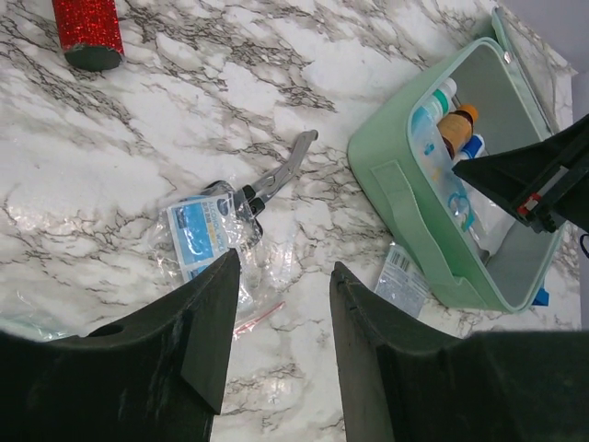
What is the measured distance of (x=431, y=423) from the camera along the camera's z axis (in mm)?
45

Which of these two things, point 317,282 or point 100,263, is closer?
point 100,263

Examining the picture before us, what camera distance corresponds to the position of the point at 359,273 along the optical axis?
1.237 ft

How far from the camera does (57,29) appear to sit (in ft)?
0.785

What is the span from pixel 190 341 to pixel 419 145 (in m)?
0.349

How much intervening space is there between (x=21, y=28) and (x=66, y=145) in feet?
0.277

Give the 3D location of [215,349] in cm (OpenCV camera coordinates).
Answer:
(-2.4, 3.7, 10.8)

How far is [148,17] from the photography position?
11.59 inches

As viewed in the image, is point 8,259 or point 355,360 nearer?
point 355,360

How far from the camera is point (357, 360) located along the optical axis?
7.7 centimetres

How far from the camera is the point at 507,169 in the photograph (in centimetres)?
33.2

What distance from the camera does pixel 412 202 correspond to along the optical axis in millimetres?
339

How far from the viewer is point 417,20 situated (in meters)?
0.478

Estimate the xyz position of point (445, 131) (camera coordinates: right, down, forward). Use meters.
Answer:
(0.168, -0.106, 0.405)

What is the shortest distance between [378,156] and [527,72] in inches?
9.76

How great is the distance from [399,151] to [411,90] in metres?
0.089
